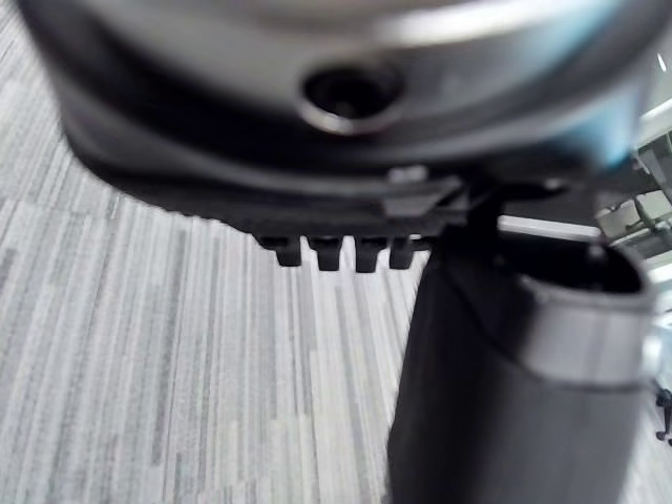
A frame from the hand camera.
The spot at pixel (x=260, y=327) lies at roughly 23.5 inches from the camera.
The spot at pixel (x=332, y=484) lies at roughly 23.1 inches from the camera.
The spot at pixel (x=320, y=341) lies at roughly 26.5 inches from the camera.
The spot at pixel (x=14, y=39) lies at roughly 18.8 inches from the camera.
The spot at pixel (x=162, y=461) lies at roughly 17.4 inches from the camera.
The spot at pixel (x=153, y=291) lies at roughly 19.7 inches from the camera.
The spot at pixel (x=162, y=461) and the spot at pixel (x=526, y=305) sit about 21.8 inches from each other.
